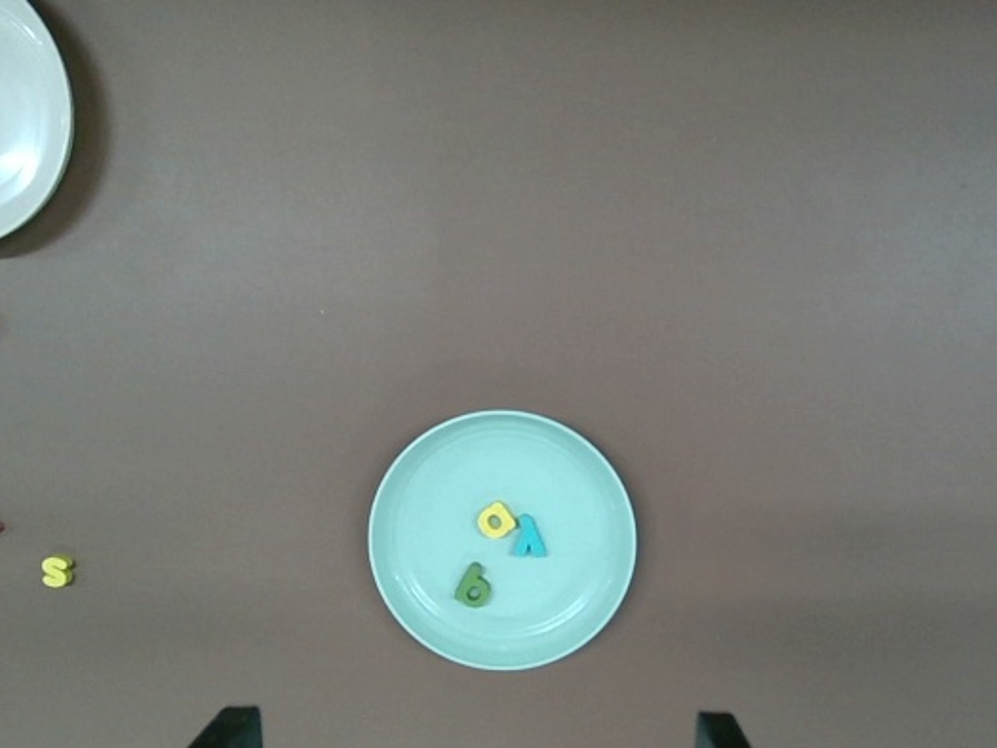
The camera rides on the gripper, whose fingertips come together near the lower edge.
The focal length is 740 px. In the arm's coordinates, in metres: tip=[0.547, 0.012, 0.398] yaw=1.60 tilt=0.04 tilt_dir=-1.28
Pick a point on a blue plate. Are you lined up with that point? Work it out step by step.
Blue plate: at (526, 461)
Where the gripper would land: (536, 472)
Offset right in the image ≈ -0.008 m
Offset up in the image ≈ 0.009 m
Image right, in the arm's axes = (cos(yaw), sin(yaw)) = (cos(1.60), sin(1.60)) = (-0.029, 1.000)
Image up, in the arm's axes = (-sin(yaw), cos(yaw)) = (-1.000, -0.029)
Move = offset right × image right + offset up × image up = -0.008 × (-0.029, 1.000) + 0.009 × (-1.000, -0.029) = (-0.009, -0.008) m
Goal = tip + move = (0.547, 0.012) + (-0.009, -0.008) = (0.538, 0.004) m
Length of the move = √((-0.009)² + (-0.008)²) = 0.012 m
Lined up (within 0.02 m)? 0.012 < 0.02, so yes
